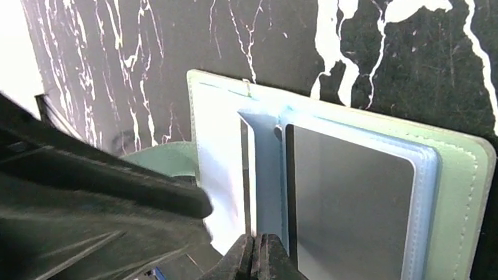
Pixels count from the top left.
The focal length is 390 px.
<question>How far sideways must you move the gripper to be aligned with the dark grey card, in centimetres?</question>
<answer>right 3.2</answer>
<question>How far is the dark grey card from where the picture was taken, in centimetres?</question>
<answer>13.1</answer>
